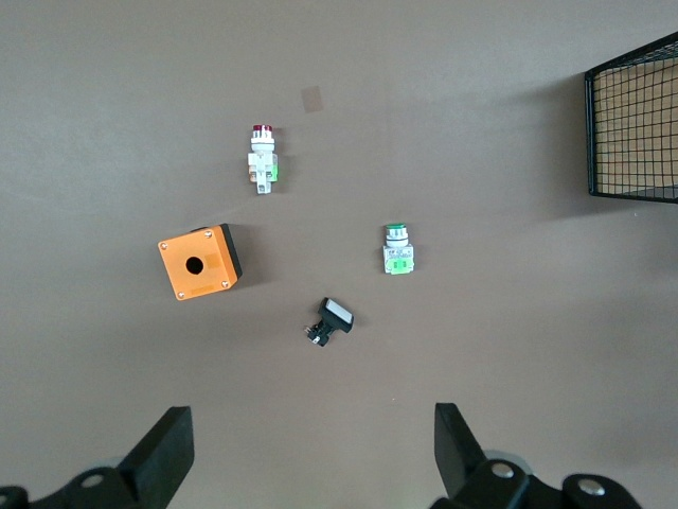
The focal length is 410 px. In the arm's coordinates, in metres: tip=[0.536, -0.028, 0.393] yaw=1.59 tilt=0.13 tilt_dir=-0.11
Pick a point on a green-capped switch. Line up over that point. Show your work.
Green-capped switch: pixel (395, 250)
Going straight down, the gripper lands at: (339, 239)
Gap right in the picture ~ 0.073 m
Gap up in the picture ~ -0.011 m
Picture right, in the arm's axes = (cos(yaw), sin(yaw)) = (cos(1.59), sin(1.59)) = (-0.019, 1.000)
Picture up, in the arm's axes = (-sin(yaw), cos(yaw)) = (-1.000, -0.019)
Move = gap right * picture right + gap up * picture up = 0.073 * (-0.019, 1.000) + (-0.011) * (-1.000, -0.019) = (0.010, 0.073) m
New position = tip + move = (0.536, -0.028) + (0.010, 0.073) = (0.546, 0.045) m
Distance to move = sqrt(0.010**2 + 0.073**2) = 0.074 m
Lined up already (within 0.02 m)? 0.074 >= 0.02, so no
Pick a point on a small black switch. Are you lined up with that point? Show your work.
Small black switch: pixel (331, 320)
Going straight down, the gripper lands at: (339, 239)
Gap right in the picture ~ -0.013 m
Gap up in the picture ~ -0.104 m
Picture right, in the arm's axes = (cos(yaw), sin(yaw)) = (cos(1.59), sin(1.59)) = (-0.019, 1.000)
Picture up, in the arm's axes = (-sin(yaw), cos(yaw)) = (-1.000, -0.019)
Move = gap right * picture right + gap up * picture up = -0.013 * (-0.019, 1.000) + (-0.104) * (-1.000, -0.019) = (0.104, -0.011) m
New position = tip + move = (0.536, -0.028) + (0.104, -0.011) = (0.640, -0.039) m
Distance to move = sqrt(0.104**2 + (-0.011)**2) = 0.105 m
Lined up (within 0.02 m)? 0.105 >= 0.02, so no
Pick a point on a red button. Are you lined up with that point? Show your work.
Red button: pixel (263, 159)
Going straight down, the gripper lands at: (339, 239)
Gap right in the picture ~ -0.091 m
Gap up in the picture ~ 0.107 m
Picture right, in the arm's axes = (cos(yaw), sin(yaw)) = (cos(1.59), sin(1.59)) = (-0.019, 1.000)
Picture up, in the arm's axes = (-sin(yaw), cos(yaw)) = (-1.000, -0.019)
Move = gap right * picture right + gap up * picture up = -0.091 * (-0.019, 1.000) + 0.107 * (-1.000, -0.019) = (-0.105, -0.093) m
New position = tip + move = (0.536, -0.028) + (-0.105, -0.093) = (0.431, -0.121) m
Distance to move = sqrt((-0.105)**2 + (-0.093)**2) = 0.140 m
Lined up (within 0.02 m)? 0.140 >= 0.02, so no
